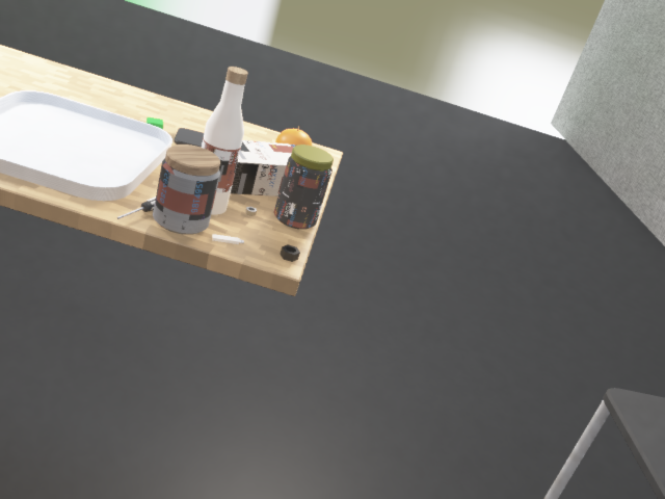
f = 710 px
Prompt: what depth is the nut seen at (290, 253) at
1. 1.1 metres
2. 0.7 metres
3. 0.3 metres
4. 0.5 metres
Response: 1.

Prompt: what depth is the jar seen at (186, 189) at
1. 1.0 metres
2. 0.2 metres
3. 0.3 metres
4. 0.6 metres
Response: 1.

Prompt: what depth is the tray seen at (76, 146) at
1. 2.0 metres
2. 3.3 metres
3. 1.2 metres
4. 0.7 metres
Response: 3.

